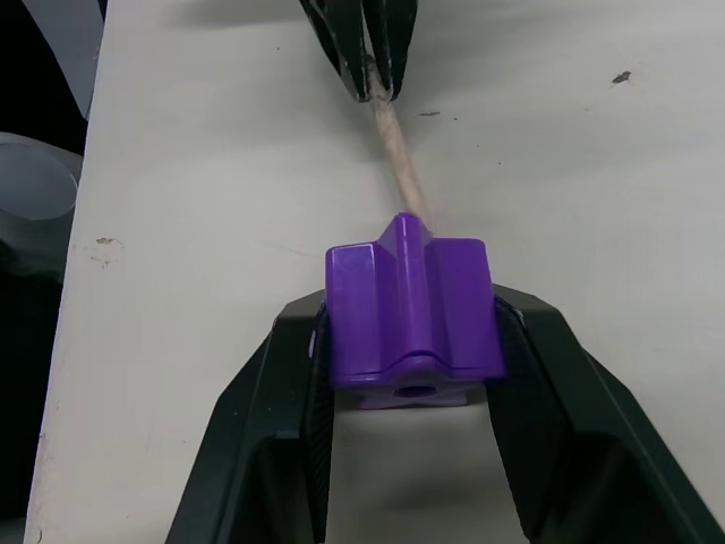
From the viewpoint of this photo, the block at (x=412, y=391) is 8.1 centimetres away.
Between the surface at (x=305, y=424) and the surface at (x=478, y=201), the one closer to the camera is the surface at (x=305, y=424).
The scene depth at the surface at (x=133, y=243) is 11.0 centimetres.
Along the camera's viewing axis, the surface at (x=169, y=365) is 9.5 centimetres out.
